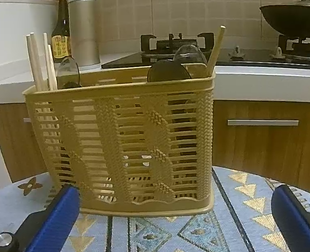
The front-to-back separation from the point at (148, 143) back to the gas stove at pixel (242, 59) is 0.287 m.
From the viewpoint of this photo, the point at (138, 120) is 0.214 m away.
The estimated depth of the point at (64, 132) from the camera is 0.231 m.
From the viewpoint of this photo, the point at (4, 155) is 0.643 m away.
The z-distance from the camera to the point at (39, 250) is 0.070 m.
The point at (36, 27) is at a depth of 0.771 m.
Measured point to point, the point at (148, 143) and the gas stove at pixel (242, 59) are 0.384 m apart.
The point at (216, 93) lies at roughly 0.434 m from the camera.
